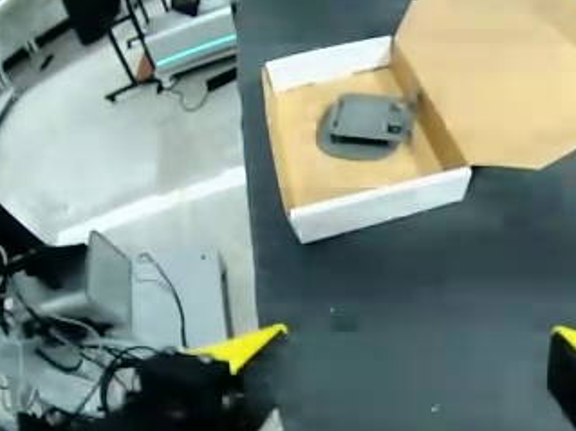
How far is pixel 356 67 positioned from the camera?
1.316 feet

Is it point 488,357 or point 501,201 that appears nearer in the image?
point 488,357

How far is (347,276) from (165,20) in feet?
5.873

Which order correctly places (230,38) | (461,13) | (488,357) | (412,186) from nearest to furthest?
(488,357)
(412,186)
(461,13)
(230,38)

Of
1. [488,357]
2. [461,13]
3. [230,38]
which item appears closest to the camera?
[488,357]

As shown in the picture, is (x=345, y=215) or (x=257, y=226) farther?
(x=257, y=226)

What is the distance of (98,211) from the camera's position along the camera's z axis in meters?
1.492

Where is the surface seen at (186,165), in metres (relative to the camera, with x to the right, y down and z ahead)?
(-0.418, -0.191, 1.490)

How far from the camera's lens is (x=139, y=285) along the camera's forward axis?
112.5cm

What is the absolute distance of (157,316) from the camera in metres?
1.057

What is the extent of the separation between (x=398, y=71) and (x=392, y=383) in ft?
1.015

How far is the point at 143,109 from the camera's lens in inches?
70.57

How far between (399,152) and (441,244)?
0.100 meters

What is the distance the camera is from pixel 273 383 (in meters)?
0.102

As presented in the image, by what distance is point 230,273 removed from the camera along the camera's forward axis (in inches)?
46.69

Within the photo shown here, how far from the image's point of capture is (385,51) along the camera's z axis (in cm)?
38.5

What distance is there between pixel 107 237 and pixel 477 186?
1434mm

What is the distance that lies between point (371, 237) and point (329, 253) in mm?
36

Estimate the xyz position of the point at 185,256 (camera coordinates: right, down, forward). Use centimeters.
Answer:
(-32.5, 12.7, 114.3)

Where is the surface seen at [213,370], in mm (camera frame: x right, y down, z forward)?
(-19, 36, 83)

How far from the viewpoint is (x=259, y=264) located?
1.025 ft

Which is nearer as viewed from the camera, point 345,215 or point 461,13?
point 345,215

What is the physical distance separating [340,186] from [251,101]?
16.5 centimetres
